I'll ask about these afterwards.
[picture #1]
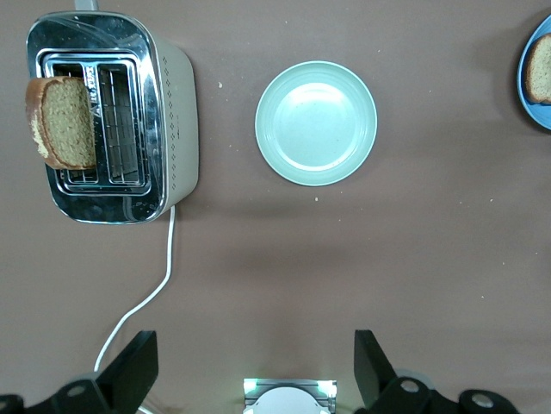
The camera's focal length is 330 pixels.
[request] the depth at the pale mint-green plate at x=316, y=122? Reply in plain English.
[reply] 56.1 centimeters from the camera.
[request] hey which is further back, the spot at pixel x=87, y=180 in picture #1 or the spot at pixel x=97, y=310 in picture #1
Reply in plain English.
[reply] The spot at pixel x=97, y=310 in picture #1 is further.
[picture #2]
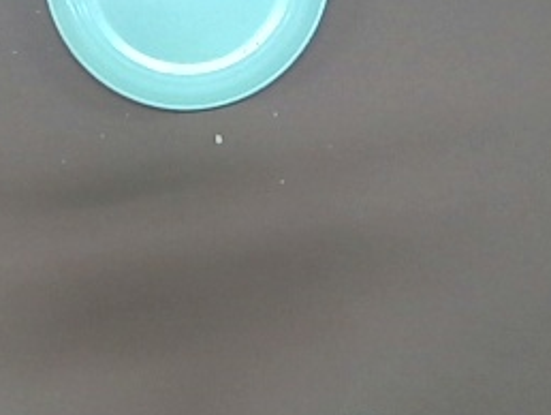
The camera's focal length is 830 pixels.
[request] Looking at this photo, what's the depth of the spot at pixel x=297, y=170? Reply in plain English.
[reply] Roughly 63.4 centimeters.
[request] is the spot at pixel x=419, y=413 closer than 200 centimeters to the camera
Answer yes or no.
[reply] yes
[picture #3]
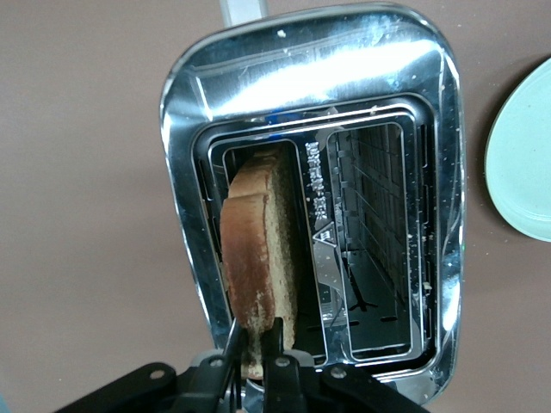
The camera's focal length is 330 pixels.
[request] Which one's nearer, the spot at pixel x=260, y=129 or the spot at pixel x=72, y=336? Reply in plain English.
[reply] The spot at pixel x=260, y=129 is in front.
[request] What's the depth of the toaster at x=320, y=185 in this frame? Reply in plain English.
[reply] 17.0 centimeters, roughly.
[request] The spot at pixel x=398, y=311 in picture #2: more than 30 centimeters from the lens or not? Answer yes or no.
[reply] yes
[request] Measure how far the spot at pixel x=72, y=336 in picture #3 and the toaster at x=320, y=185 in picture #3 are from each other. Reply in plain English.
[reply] The distance is about 40.8 centimeters.
